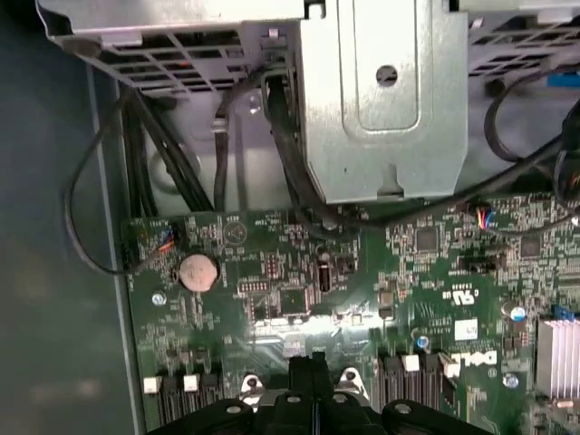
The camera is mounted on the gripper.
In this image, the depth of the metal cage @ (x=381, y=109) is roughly 4.1 inches.
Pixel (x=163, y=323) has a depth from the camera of 7.7 inches.
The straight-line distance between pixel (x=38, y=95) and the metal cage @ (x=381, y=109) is 4.9 inches.
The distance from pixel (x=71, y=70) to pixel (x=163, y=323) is 5.2 inches.
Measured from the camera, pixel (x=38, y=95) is 5.3 inches away.
